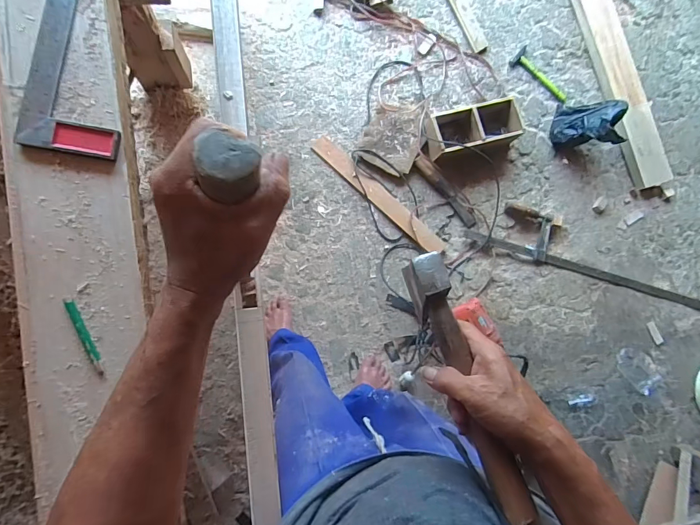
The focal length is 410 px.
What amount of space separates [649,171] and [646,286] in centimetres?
39.6

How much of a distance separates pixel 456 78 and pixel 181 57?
0.859 meters

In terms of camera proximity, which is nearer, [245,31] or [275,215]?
[275,215]

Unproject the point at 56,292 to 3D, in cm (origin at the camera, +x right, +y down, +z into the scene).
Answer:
(-38.4, 3.9, 53.6)

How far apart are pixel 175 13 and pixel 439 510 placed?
1.424m

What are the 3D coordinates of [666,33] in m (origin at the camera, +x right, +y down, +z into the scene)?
(1.152, -0.831, 1.491)

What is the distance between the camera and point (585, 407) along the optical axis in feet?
4.364

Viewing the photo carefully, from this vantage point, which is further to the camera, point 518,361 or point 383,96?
point 383,96

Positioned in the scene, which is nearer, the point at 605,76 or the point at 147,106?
the point at 147,106

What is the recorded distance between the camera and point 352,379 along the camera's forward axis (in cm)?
124.1

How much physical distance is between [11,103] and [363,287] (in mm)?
932

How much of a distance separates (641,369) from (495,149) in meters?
0.886

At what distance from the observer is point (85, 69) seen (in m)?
0.558

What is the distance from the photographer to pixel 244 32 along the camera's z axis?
51.06 inches

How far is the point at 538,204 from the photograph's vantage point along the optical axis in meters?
1.385

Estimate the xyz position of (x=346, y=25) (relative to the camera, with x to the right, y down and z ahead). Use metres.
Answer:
(-0.010, -0.776, 1.344)

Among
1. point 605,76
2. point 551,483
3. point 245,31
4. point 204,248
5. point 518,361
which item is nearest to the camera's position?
point 204,248

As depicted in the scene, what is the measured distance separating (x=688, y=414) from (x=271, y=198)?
1.739 m

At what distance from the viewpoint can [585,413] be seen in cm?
133.0

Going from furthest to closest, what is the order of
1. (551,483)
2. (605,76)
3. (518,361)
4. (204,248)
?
(605,76) → (518,361) → (551,483) → (204,248)

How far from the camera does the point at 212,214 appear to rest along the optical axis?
0.841 ft

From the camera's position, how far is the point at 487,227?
133.2 centimetres

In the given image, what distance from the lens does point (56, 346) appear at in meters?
0.528
